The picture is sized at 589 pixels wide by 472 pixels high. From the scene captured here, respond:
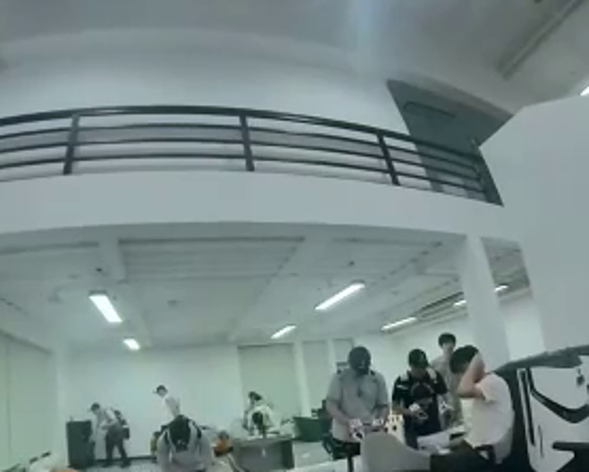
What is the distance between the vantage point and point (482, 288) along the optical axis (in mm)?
3396

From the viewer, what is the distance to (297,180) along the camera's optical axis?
9.887 feet

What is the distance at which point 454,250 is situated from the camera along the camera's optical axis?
382.5 cm

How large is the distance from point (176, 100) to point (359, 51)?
112.68 inches

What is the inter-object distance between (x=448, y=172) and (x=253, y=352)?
17.981 feet

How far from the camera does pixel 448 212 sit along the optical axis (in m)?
3.668

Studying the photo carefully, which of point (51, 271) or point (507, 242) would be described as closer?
point (51, 271)

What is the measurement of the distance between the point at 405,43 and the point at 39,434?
9.721 m

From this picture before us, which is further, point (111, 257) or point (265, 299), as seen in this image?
point (265, 299)

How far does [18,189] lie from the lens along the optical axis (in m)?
2.080

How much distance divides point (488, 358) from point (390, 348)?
20.245 ft

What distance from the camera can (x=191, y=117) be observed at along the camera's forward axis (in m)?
3.276

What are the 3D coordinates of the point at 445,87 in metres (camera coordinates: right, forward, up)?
(2.619, 5.511, 2.588)

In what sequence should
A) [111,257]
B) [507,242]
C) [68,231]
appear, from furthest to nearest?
[507,242] > [111,257] > [68,231]

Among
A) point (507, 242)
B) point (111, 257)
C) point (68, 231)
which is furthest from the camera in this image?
point (507, 242)

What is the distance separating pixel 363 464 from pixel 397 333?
8083 millimetres

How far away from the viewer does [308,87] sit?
4.377 metres

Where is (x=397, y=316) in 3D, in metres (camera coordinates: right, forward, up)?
(2.733, 8.277, -1.999)

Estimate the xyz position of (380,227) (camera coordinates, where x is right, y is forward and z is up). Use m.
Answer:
(0.821, 3.180, 0.093)

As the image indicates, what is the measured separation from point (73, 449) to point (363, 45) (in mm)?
9362

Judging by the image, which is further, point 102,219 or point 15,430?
point 15,430

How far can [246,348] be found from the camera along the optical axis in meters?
7.214

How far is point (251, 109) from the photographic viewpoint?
3.802 metres
